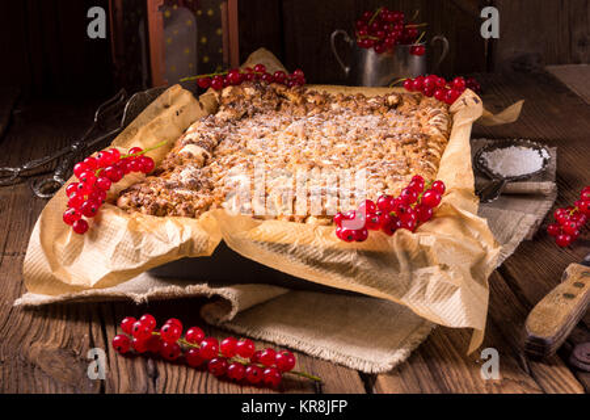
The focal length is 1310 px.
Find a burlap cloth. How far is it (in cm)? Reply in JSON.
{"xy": [325, 313], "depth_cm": 92.7}
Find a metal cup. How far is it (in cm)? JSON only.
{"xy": [383, 62], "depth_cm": 126.9}
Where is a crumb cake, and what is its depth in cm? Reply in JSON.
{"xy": [295, 152], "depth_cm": 104.4}
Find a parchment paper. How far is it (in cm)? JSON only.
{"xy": [290, 248], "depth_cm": 90.6}
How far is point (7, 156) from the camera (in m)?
1.25
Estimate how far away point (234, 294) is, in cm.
91.8
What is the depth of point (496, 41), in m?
1.50
